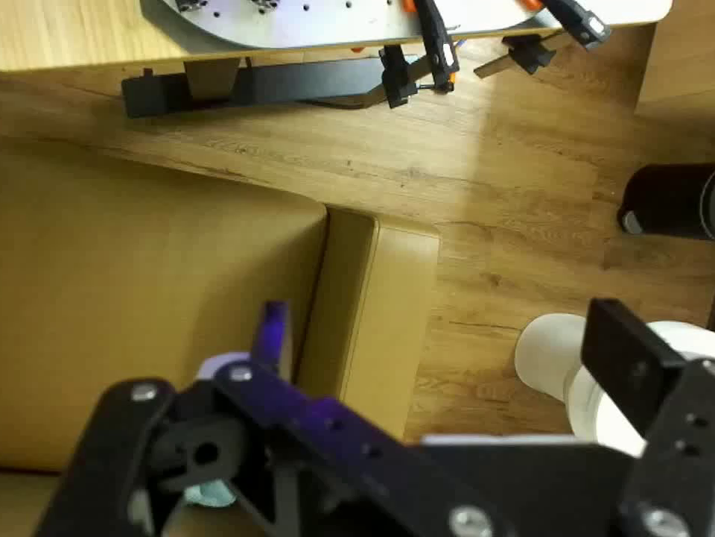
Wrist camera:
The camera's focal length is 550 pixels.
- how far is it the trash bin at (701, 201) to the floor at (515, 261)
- 0.46 m
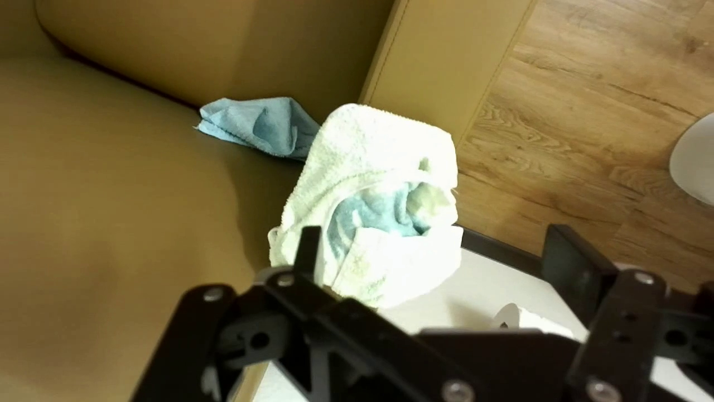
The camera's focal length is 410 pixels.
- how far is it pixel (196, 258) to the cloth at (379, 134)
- 0.22 m
